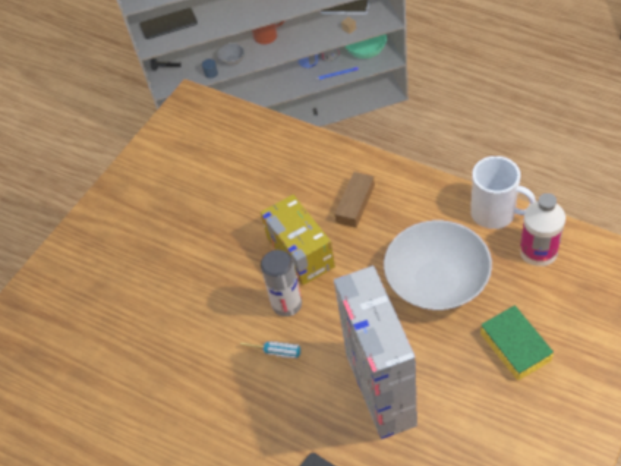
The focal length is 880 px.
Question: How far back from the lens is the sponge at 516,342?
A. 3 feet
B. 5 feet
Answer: B.

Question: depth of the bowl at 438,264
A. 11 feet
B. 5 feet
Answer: B.

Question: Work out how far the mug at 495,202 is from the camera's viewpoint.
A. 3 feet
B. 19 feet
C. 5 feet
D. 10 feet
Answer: C.

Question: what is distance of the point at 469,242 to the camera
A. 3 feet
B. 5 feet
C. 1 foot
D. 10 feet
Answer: B.

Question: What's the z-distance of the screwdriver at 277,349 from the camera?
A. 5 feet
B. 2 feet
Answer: A.

